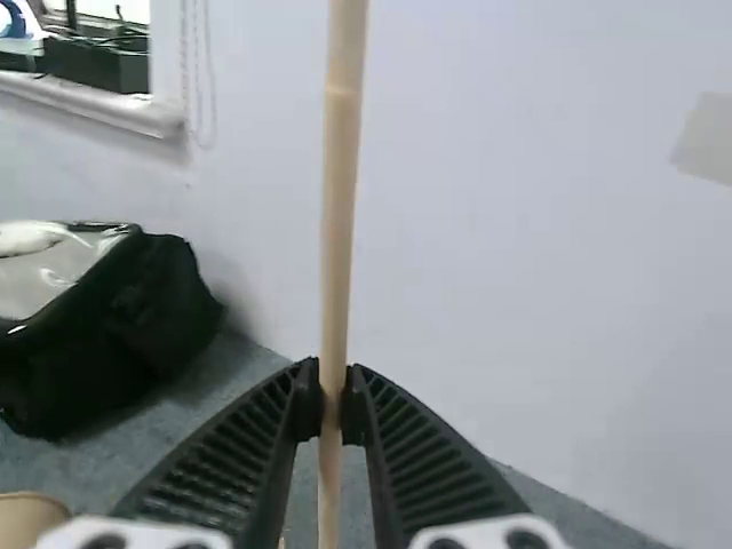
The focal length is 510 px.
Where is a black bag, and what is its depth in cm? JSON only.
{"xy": [108, 309], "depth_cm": 52.9}
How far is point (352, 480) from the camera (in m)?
0.517
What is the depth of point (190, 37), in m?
0.622
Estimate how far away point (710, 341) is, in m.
0.438
